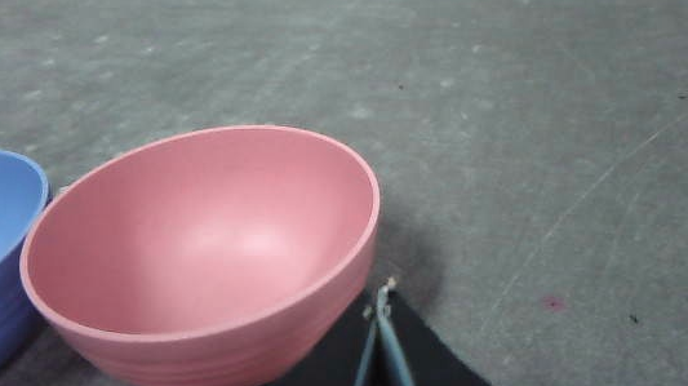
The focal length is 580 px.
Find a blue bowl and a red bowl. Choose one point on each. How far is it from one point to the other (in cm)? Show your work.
Blue bowl: pixel (1, 187), depth ≈ 31.0 cm
Red bowl: pixel (194, 264), depth ≈ 31.1 cm
Gap across the image ≈ 10.9 cm
Depth gap = 31.1 - 31.0 = 0.1 cm
Total distance = √(gap across the image² + depth gap²) = √(10.9² + 0.1²) = 10.9 cm
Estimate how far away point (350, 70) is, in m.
0.539
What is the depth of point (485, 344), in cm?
27.3
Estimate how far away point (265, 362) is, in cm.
21.3
